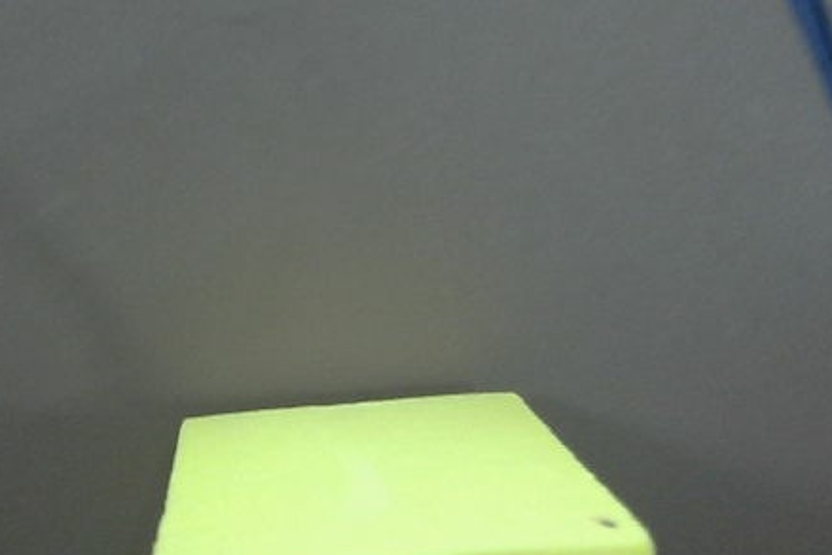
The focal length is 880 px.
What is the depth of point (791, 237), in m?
0.18
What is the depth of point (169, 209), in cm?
16.5
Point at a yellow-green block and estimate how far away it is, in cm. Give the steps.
Location: (412, 533)
Edge pixels: (160, 530), (645, 530)
Span in pixels = 645 - 160 = 485 px
Actual span ≈ 6.4 cm
Depth = focal length · actual span / span in pixels = 880 · 6.4 / 485 = 11.6 cm
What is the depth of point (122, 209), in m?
0.16
